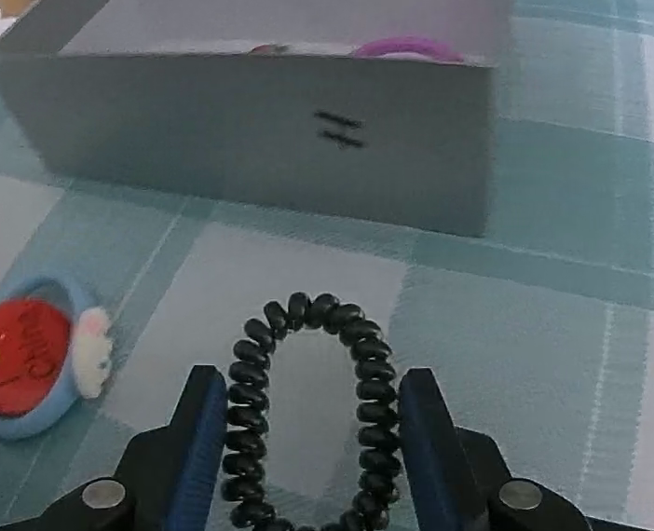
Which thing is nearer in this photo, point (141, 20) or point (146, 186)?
point (146, 186)

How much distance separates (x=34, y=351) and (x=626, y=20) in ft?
0.914

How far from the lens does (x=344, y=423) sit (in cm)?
14.5

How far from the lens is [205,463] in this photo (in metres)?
0.096

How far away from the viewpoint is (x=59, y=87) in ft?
0.562

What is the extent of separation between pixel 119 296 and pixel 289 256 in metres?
0.058

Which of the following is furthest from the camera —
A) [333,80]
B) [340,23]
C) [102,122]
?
[340,23]

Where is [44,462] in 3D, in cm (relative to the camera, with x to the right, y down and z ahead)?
(-8.3, 5.9, 14.9)

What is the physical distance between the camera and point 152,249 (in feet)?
0.623

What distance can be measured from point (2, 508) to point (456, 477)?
0.135 meters

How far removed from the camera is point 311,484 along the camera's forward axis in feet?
0.449

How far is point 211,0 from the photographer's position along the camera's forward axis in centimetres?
23.7

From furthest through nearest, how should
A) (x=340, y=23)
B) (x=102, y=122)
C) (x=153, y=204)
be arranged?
(x=340, y=23)
(x=153, y=204)
(x=102, y=122)

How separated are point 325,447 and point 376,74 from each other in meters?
0.094

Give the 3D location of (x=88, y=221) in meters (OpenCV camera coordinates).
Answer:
(-0.089, -0.016, 0.203)

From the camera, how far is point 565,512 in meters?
0.073

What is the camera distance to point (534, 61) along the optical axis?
0.712ft

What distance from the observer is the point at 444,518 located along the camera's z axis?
78 millimetres

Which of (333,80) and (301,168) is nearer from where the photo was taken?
(333,80)

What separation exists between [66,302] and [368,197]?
0.348 feet

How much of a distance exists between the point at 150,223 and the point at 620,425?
0.535 feet

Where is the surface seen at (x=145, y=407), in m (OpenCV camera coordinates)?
(-0.052, 0.041, 0.156)

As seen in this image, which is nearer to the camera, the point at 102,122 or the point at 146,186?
the point at 102,122
